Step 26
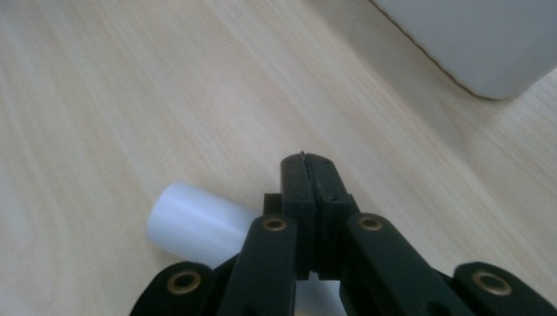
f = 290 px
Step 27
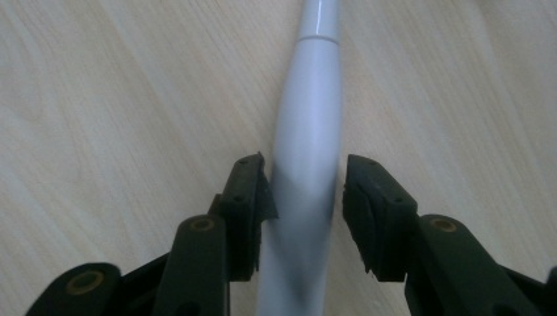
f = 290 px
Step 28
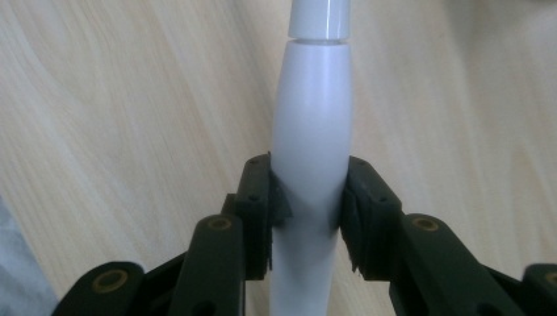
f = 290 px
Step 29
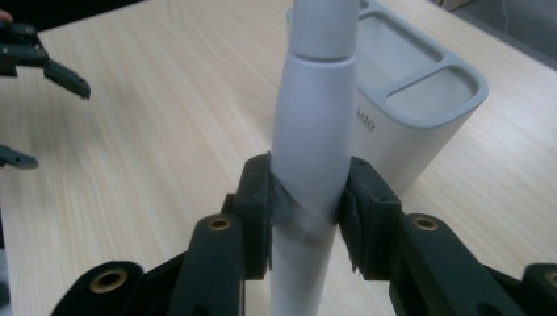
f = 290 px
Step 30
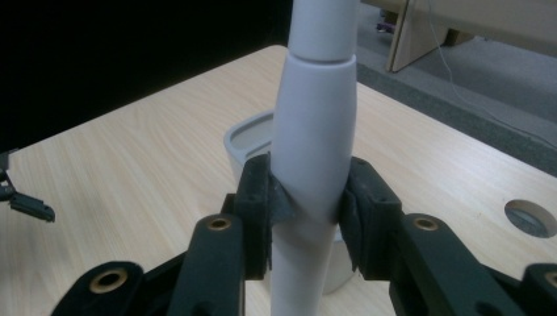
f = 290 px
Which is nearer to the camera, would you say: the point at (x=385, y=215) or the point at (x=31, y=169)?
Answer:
point at (x=385, y=215)
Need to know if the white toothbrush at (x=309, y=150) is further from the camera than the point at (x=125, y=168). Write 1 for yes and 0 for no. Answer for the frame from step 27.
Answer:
0
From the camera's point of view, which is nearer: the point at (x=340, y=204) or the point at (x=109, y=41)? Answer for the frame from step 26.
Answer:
point at (x=340, y=204)
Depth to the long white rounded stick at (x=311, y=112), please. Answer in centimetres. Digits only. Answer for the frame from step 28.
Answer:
7.7
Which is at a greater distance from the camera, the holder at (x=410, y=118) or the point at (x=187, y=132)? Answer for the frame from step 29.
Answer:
point at (x=187, y=132)
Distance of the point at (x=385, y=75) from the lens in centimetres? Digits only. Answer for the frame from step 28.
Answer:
14.6
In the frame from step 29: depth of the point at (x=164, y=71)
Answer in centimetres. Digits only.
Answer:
35.5
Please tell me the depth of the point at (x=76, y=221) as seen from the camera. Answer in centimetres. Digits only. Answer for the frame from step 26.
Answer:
11.8
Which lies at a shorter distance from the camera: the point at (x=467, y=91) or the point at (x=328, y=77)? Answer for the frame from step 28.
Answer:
point at (x=328, y=77)
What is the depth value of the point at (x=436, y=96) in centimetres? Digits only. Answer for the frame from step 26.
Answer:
15.7
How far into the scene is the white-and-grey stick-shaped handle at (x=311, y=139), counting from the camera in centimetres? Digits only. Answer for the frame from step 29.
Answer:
7.8
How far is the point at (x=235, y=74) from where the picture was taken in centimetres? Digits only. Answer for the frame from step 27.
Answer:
12.1
